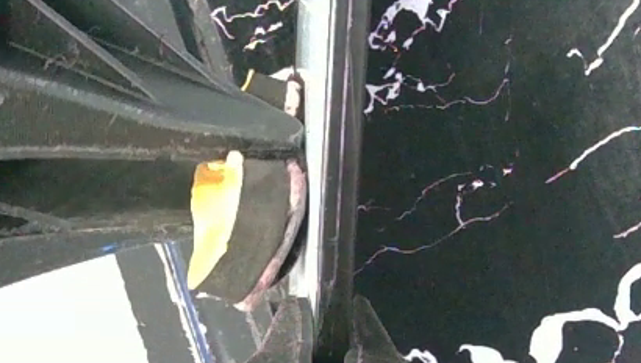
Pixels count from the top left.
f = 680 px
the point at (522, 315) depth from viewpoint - 25 cm
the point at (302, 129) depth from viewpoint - 18 cm
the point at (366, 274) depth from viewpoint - 29 cm
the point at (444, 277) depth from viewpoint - 27 cm
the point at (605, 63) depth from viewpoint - 22 cm
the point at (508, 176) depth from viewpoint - 25 cm
